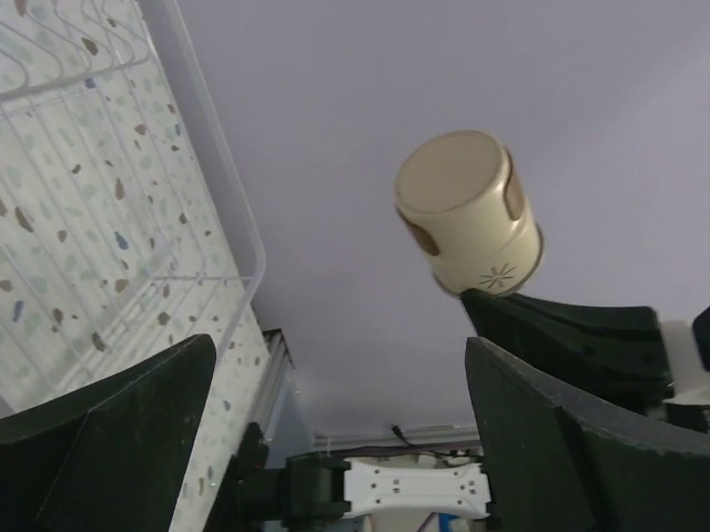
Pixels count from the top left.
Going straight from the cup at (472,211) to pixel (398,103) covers 0.422 meters.
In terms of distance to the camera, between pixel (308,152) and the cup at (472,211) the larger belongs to pixel (308,152).
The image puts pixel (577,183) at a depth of 0.626 meters.
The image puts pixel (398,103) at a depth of 0.599 meters.
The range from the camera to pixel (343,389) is 0.876 meters.
